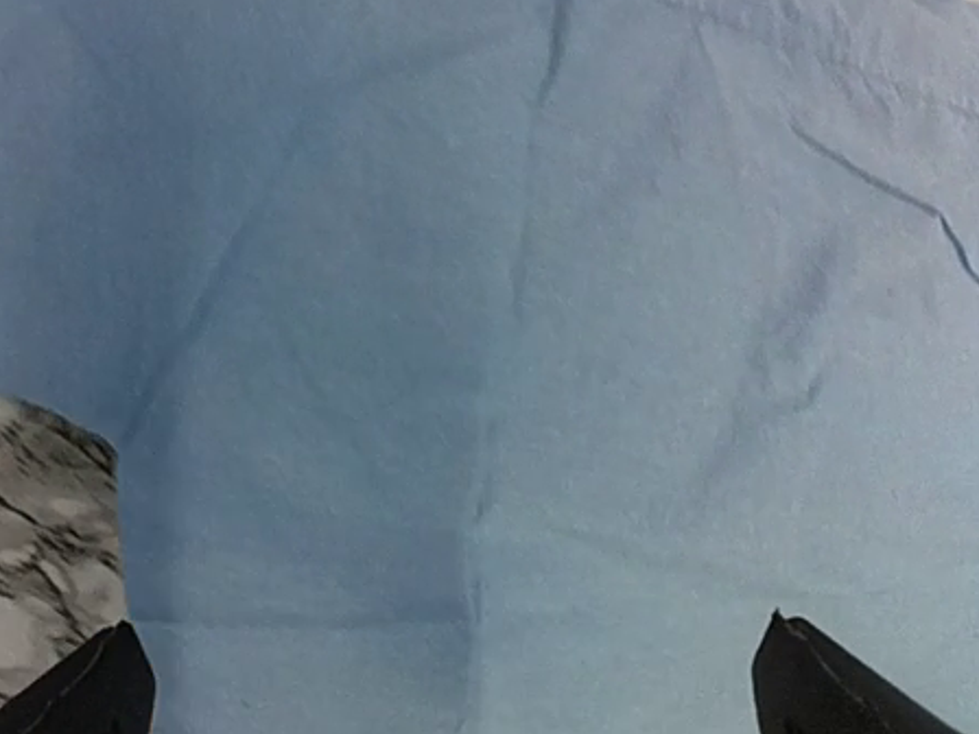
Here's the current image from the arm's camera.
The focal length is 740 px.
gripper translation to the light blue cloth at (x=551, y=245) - right by 0.028 m, then up by 0.014 m, then forward by 0.130 m
